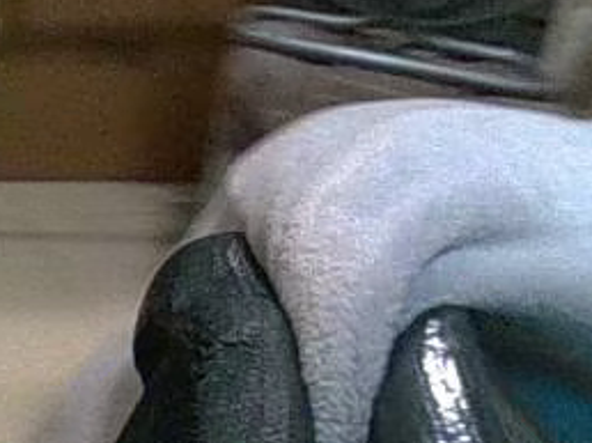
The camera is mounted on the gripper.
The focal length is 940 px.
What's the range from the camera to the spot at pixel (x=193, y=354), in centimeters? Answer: around 7.0 cm
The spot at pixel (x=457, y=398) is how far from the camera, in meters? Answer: around 0.069 m
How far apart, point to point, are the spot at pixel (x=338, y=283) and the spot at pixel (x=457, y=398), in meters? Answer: around 0.013 m
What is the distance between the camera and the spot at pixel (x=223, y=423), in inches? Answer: around 2.5 in
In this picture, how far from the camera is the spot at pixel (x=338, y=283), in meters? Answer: around 0.075 m
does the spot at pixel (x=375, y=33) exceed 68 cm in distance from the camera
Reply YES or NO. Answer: YES
